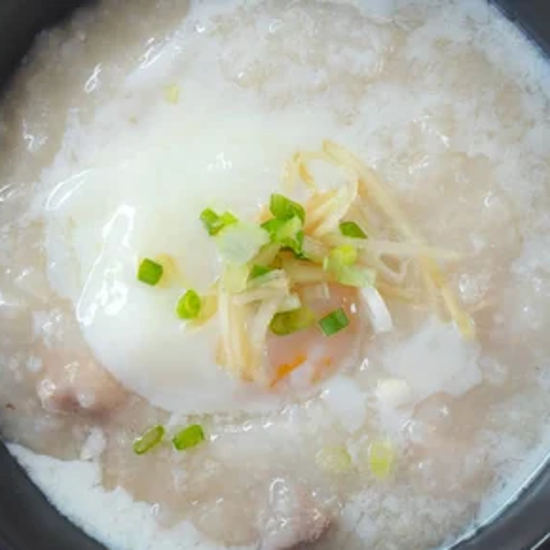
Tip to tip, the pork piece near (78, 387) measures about 1.7 centimetres.
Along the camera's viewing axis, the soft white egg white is 33.2 centimetres out.
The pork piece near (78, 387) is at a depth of 33.2 centimetres.
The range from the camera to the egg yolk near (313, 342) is 33.3 centimetres.
